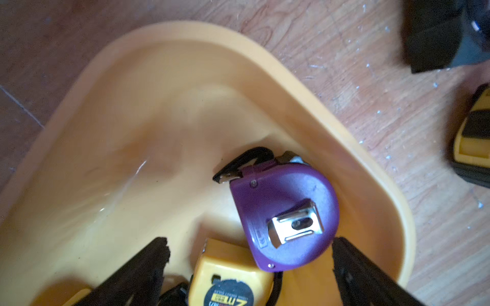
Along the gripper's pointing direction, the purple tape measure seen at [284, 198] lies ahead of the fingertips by 20 millimetres.
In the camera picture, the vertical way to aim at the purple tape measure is up.
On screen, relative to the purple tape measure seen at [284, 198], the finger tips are lower.
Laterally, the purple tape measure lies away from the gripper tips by 24 millimetres right.
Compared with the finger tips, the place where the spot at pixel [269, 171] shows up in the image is higher.
